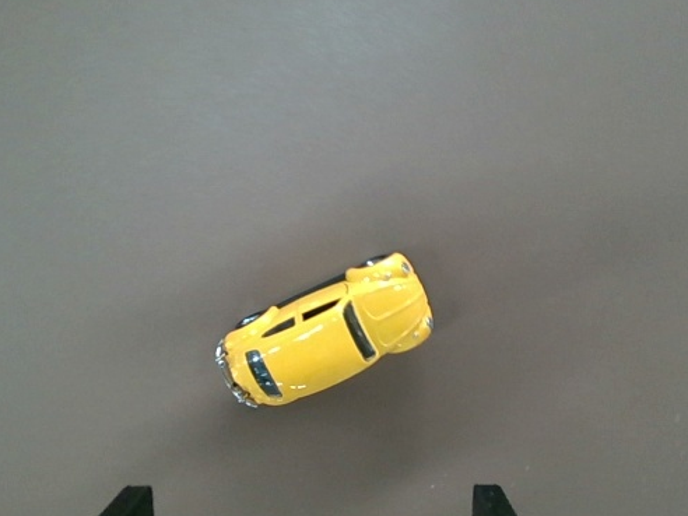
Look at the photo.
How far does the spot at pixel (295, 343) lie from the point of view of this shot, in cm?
Approx. 24.9 cm
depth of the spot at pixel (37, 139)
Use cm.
Approx. 26.0 cm
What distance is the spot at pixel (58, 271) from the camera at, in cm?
Approx. 27.1 cm
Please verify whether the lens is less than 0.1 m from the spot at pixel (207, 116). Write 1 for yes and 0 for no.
0
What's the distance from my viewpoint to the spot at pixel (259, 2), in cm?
Approx. 25.5 cm
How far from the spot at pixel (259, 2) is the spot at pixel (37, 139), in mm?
Approx. 123 mm
